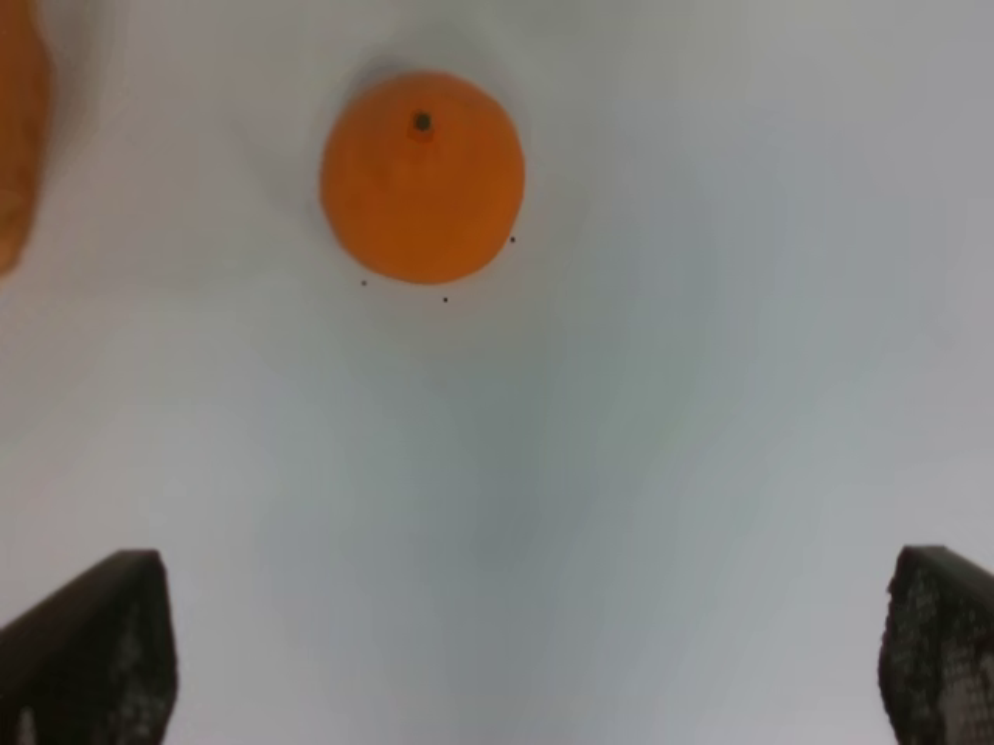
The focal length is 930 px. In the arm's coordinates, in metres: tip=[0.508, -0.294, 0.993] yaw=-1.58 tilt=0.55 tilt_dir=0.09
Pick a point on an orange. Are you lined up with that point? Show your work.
Orange: at (423, 174)
Spot straight below the gripper: (546, 555)
Offset right in the picture: about -0.040 m
Offset up in the picture: about 0.136 m
Picture right, in the arm's axes = (cos(yaw), sin(yaw)) = (cos(-1.58), sin(-1.58)) = (-0.009, -1.000)
Picture up, in the arm's axes = (-sin(yaw), cos(yaw)) = (1.000, -0.009)
Move = offset right * picture right + offset up * picture up = -0.040 * (-0.009, -1.000) + 0.136 * (1.000, -0.009) = (0.136, 0.039) m
Target = tip + move = (0.508, -0.294) + (0.136, 0.039) = (0.644, -0.255) m
Length of the move = sqrt(0.136^2 + 0.039^2) = 0.141 m
Lined up (within 0.02 m)? 0.141 >= 0.02, so no
